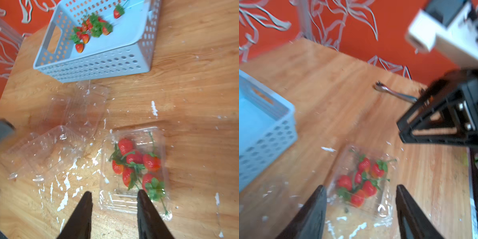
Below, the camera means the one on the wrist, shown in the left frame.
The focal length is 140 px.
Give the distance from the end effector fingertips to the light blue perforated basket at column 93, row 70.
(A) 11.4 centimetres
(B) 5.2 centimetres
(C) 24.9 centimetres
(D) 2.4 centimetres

(C) 24.9 centimetres

